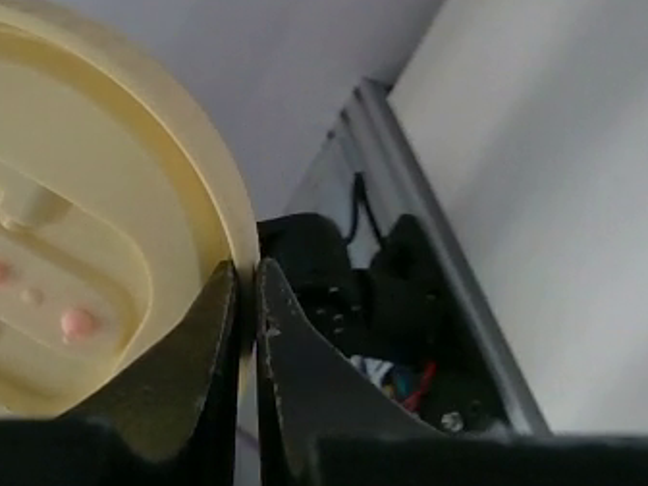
### How much distance separates the camera from pixel (429,402)?
Approximately 21.2 inches.

### How far does the camera sit from pixel (247,319)?
4.3 inches.

### Tell me how far into the scene pixel (625,259) sits, measured from the camera.
Maybe 17.0 inches.

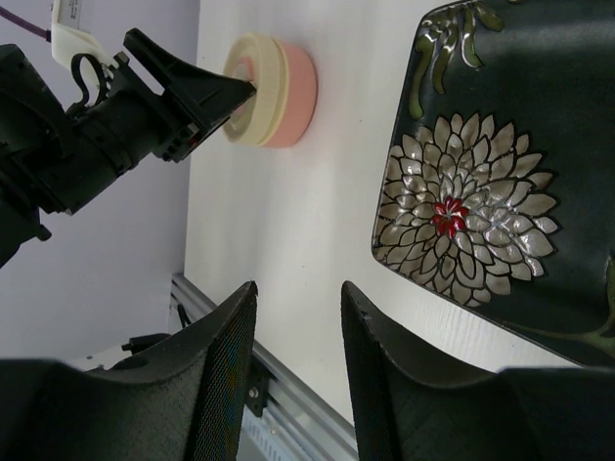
### How much distance separates the camera from pixel (99,147)?
Approximately 11.9 inches.

### How far does the camera sit from pixel (598,194)?
8.0 inches.

### Tell me how far into the scene pixel (569,266) sits, measured from the camera.
Maybe 8.4 inches.

